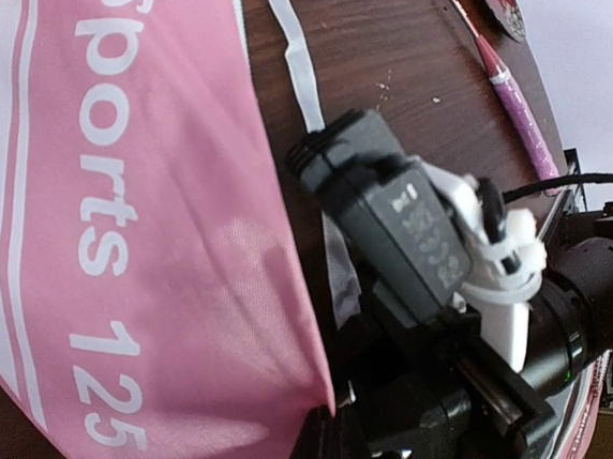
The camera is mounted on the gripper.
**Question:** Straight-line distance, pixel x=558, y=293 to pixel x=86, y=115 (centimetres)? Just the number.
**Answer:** 19.4

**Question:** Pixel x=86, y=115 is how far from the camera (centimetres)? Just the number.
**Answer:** 10.5

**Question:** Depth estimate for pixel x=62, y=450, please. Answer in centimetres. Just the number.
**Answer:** 9.2

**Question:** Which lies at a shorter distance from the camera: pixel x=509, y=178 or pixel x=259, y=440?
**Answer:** pixel x=259, y=440

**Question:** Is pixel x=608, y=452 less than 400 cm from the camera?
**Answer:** Yes.

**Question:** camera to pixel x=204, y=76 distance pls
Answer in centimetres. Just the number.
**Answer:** 13.3

